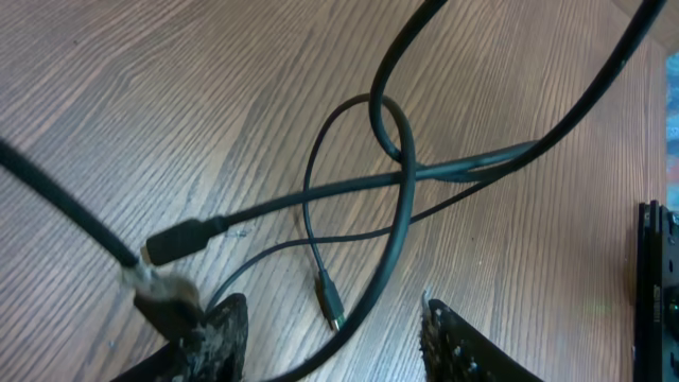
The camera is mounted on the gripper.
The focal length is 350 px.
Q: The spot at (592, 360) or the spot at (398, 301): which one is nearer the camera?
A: The spot at (398, 301)
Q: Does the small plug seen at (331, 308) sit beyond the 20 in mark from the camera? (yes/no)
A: No
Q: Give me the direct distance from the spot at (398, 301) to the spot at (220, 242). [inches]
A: 6.0 in
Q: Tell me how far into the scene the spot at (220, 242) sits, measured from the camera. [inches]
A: 9.9 in
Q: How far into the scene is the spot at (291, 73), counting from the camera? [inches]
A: 12.5 in
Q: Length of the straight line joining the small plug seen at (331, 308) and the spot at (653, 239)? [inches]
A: 17.3 in
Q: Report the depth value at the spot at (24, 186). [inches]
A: 8.5 in
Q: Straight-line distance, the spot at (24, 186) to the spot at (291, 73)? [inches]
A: 8.4 in
